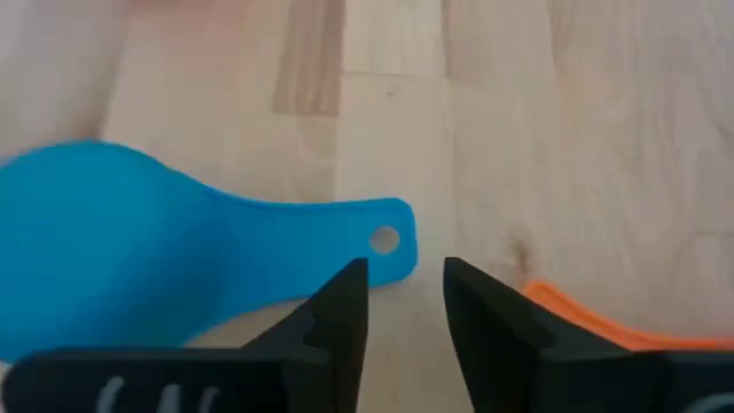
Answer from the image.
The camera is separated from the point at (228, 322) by 5.0 in.
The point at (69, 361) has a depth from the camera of 1.4 in.
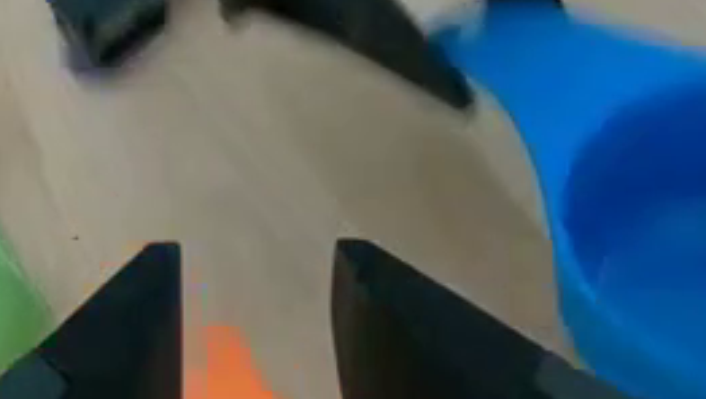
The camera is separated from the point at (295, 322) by 11.3 in.
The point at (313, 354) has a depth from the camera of 11.1 in.
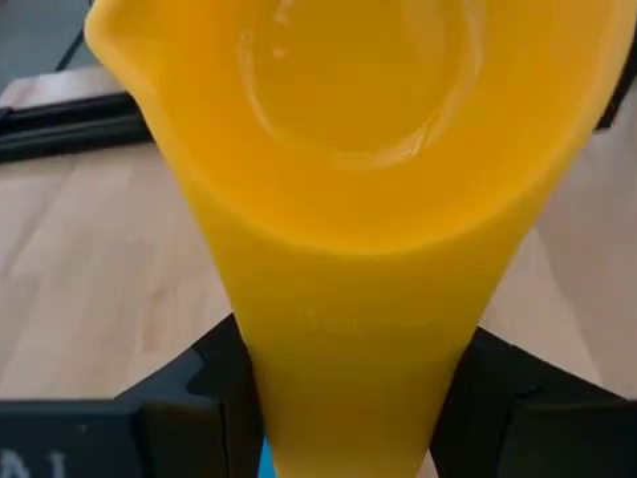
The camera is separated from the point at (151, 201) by 14.7 in.
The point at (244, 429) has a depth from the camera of 2.8 in.
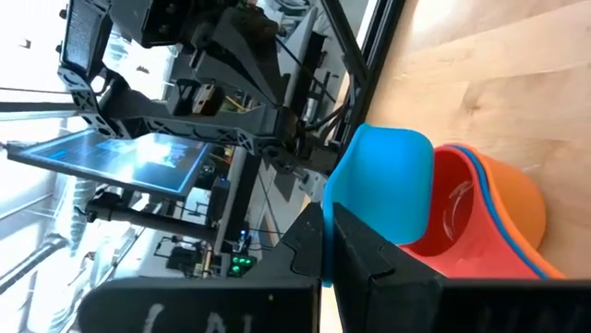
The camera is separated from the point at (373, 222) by 6.0 in.
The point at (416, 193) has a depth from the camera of 6.0 in.
